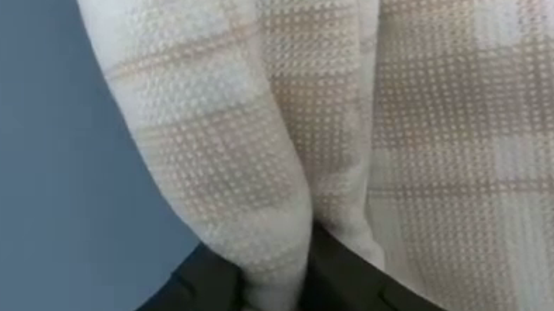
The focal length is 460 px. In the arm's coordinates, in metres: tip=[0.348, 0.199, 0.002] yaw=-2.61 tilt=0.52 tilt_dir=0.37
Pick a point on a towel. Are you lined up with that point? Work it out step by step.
Towel: pixel (272, 261)
Spot straight below the gripper: (284, 225)
Gap right in the picture ≈ 0.011 m (measured parallel to the ground, though from here the point appears left of the landing spot)
Gap up in the picture ≈ 0.009 m (measured parallel to the ground, though from here the point appears below the landing spot)
Picture right, in the arm's axes = (cos(yaw), sin(yaw)) = (cos(-2.61), sin(-2.61)) = (-0.862, -0.507)
Picture up, in the arm's axes = (-sin(yaw), cos(yaw)) = (0.507, -0.862)
Move = gap right × picture right + gap up × picture up = 0.011 × (-0.862, -0.507) + 0.009 × (0.507, -0.862) = (-0.005, -0.013) m
Goal = tip + move = (0.348, 0.199) + (-0.005, -0.013) = (0.343, 0.186) m
Length of the move = √((-0.005)² + (-0.013)²) = 0.014 m
Lined up (within 0.02 m)? 0.014 < 0.02, so yes
